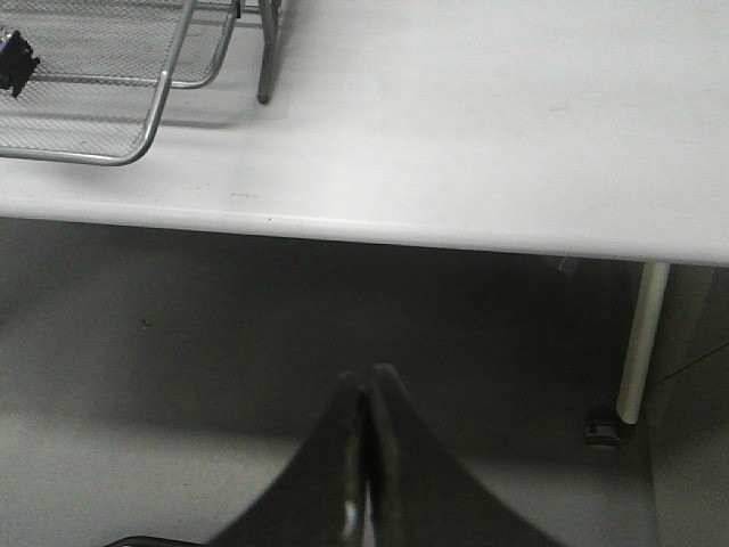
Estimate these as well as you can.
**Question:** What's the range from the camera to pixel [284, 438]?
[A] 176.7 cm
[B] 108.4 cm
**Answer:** [B] 108.4 cm

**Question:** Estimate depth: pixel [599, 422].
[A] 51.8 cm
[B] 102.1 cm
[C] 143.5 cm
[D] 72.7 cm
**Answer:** [B] 102.1 cm

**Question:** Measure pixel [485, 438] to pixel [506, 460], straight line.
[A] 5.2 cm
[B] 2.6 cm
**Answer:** [A] 5.2 cm

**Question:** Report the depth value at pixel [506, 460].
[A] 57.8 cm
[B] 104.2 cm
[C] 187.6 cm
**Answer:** [B] 104.2 cm

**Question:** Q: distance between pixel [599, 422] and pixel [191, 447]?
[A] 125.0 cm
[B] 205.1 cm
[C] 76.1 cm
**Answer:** [C] 76.1 cm

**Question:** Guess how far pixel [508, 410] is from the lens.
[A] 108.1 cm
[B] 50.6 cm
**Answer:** [A] 108.1 cm

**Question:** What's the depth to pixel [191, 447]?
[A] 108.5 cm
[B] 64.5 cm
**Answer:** [A] 108.5 cm

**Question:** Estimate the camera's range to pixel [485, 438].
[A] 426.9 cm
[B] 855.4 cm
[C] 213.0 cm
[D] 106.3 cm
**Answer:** [D] 106.3 cm

